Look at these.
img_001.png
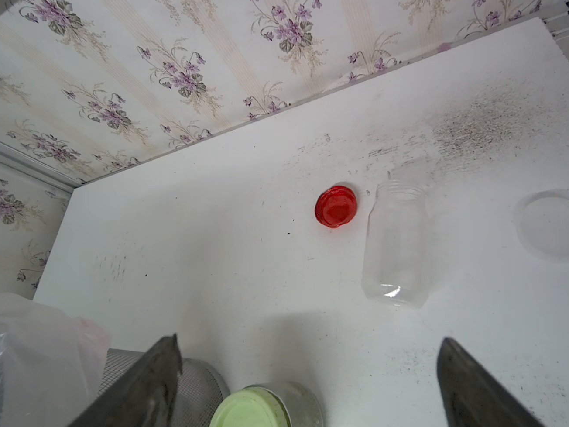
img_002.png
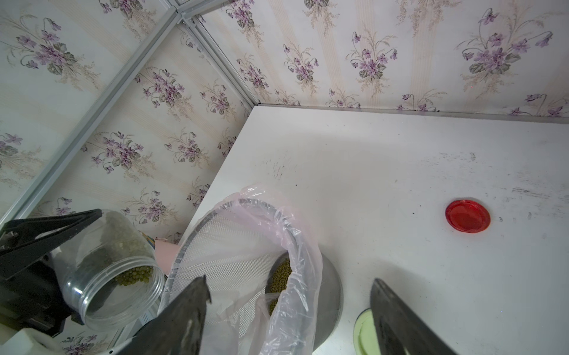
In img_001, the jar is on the right.
